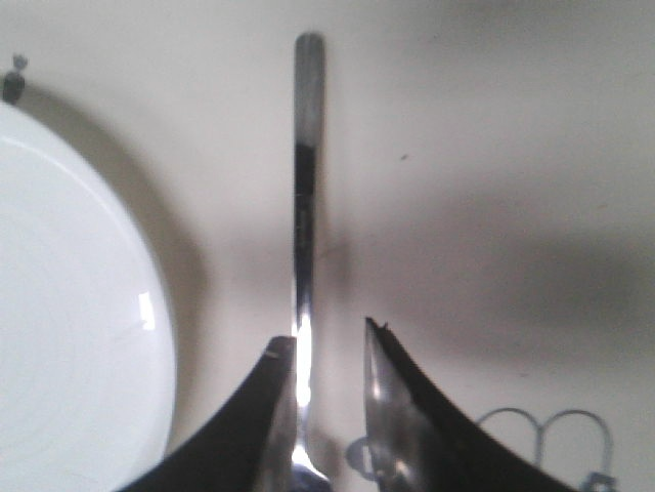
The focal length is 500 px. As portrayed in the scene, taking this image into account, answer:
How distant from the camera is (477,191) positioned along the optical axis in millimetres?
165

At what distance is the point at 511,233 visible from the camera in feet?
0.543

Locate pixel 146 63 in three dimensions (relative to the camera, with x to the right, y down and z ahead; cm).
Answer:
(-6.1, -5.8, 17.3)

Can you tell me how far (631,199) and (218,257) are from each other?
0.137 m

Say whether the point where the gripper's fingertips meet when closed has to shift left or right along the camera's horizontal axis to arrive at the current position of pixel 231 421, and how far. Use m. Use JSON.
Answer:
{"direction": "left", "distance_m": 0.017}

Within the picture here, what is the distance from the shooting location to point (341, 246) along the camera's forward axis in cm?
17.3

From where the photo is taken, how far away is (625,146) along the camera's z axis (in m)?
0.158

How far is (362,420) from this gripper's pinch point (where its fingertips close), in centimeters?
7.2

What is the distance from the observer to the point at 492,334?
170mm

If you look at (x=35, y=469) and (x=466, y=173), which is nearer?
(x=466, y=173)

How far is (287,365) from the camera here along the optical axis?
97mm

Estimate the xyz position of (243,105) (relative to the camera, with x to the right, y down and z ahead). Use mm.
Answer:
(-28, -44, 171)

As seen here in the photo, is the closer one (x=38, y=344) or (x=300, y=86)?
(x=300, y=86)

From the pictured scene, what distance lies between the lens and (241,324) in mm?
181

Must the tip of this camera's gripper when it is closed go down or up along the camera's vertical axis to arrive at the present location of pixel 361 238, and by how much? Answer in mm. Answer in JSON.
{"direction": "up", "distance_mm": 30}

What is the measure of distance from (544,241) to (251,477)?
0.434 feet

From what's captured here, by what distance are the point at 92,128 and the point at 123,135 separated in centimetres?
1.1

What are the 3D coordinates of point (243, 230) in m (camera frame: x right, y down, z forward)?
(-0.028, -0.001, 0.176)

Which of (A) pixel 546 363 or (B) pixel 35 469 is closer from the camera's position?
(A) pixel 546 363

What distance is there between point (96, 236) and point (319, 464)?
0.374 feet

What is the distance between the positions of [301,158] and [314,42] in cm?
3.7

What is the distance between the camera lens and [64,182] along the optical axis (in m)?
0.177

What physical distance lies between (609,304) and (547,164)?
0.050m

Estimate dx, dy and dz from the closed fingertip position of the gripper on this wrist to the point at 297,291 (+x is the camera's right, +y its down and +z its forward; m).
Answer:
(-0.012, -0.012, 0.060)

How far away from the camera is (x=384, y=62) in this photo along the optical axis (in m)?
0.164
